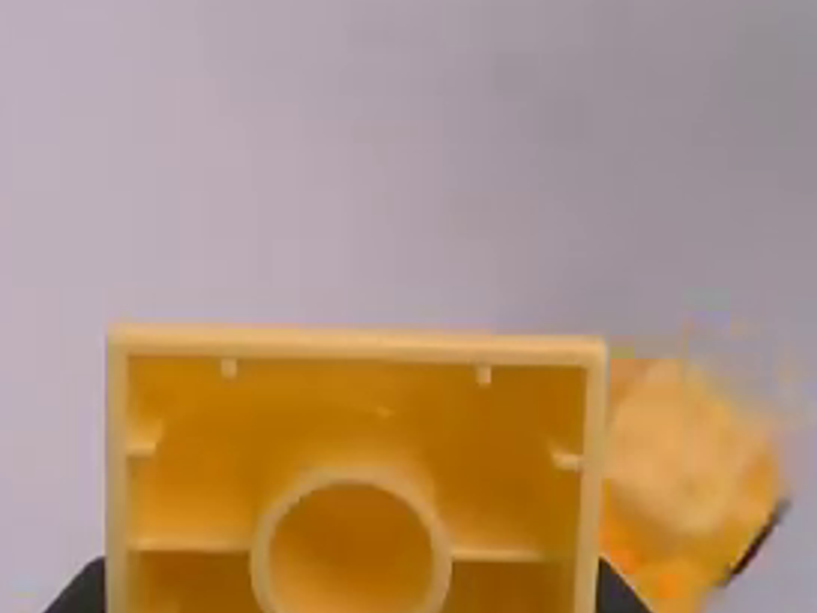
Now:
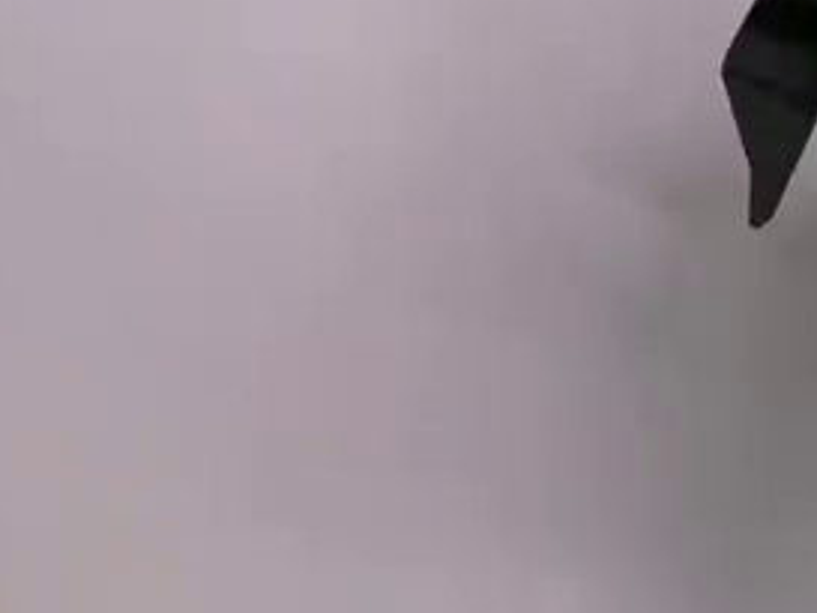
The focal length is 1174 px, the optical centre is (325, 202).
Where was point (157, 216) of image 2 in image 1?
out of view
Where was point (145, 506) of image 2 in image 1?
out of view
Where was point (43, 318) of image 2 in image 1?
out of view
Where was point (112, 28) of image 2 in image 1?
out of view
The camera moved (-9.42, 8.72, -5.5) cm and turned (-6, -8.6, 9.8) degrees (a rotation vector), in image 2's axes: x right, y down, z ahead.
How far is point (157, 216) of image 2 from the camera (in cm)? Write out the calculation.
Match in image 1: out of view, so can't triangulate
Depth ≈ 34.0 cm
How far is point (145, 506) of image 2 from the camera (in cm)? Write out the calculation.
Match in image 1: out of view, so can't triangulate
Depth ≈ 29.7 cm
